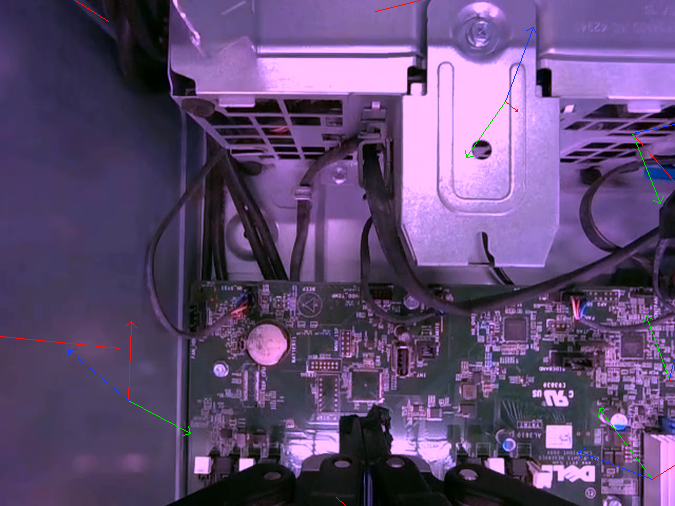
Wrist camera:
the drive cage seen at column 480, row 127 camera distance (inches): 5.0
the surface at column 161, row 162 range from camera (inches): 7.3
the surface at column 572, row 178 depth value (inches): 8.9
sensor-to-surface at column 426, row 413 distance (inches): 8.3
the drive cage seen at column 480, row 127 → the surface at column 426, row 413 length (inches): 5.7
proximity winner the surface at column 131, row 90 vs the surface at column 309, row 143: surface at column 131, row 90
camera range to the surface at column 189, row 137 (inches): 8.2
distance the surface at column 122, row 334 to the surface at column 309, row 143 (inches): 4.4
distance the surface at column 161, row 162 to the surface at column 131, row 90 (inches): 1.4
